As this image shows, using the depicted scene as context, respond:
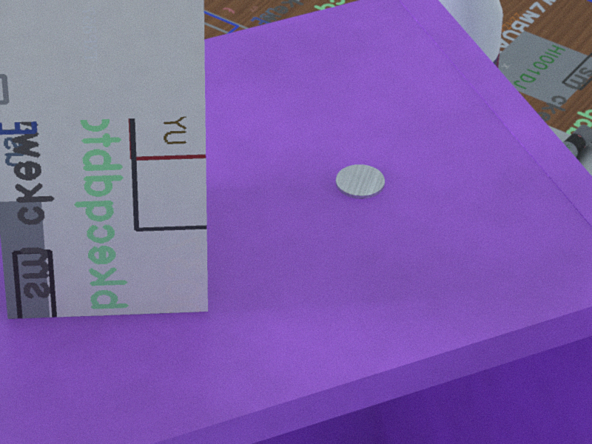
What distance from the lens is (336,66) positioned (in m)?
0.957

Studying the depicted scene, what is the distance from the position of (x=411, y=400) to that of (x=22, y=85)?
390mm

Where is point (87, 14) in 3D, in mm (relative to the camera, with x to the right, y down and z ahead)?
(-68, -67, 753)

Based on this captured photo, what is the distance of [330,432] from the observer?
1154 millimetres

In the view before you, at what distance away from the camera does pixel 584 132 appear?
143.4 centimetres

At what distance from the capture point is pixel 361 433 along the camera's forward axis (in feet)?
3.821

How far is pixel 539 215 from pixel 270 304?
0.377ft

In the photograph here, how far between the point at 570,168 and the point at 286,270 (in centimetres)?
12.7

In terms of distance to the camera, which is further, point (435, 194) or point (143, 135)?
point (435, 194)

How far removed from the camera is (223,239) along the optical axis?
2.864 ft

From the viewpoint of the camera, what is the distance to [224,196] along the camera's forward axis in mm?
892

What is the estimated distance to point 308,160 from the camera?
0.910 metres

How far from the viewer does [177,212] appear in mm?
809

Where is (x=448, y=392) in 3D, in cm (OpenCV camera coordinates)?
(7.0, 7.8, 106.1)

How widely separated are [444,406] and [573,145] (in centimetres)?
39.2

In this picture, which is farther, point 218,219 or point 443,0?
point 443,0

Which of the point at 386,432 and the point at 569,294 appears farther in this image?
the point at 386,432
